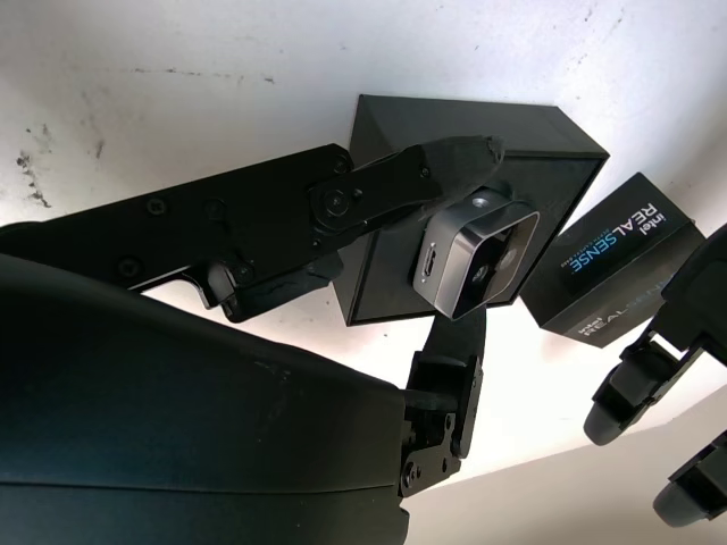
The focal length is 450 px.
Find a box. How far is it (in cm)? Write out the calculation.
Position in the image: (596, 284)
Edge pixels: (553, 331), (673, 204)
Apparent span = √((673 - 553)² + (331 - 204)²) = 175 px
True span ≈ 9.2 cm
Depth = focal length · true span / apparent span = 450 · 9.2 / 175 = 23.7 cm
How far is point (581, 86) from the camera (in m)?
0.186
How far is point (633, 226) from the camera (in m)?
0.234
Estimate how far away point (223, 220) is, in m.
0.079
